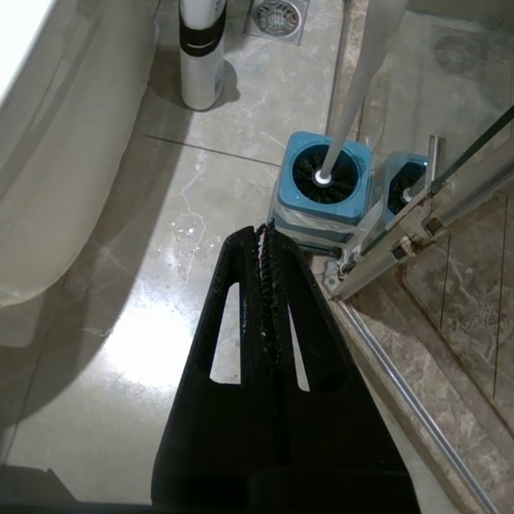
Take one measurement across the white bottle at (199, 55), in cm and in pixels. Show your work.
Real size ~ 6.1 cm
Edge pixels: (180, 55), (223, 55)
Apparent size = 223 - 180 = 43 px
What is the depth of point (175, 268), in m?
0.701
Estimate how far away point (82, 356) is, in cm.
66.6
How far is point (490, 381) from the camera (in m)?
0.655
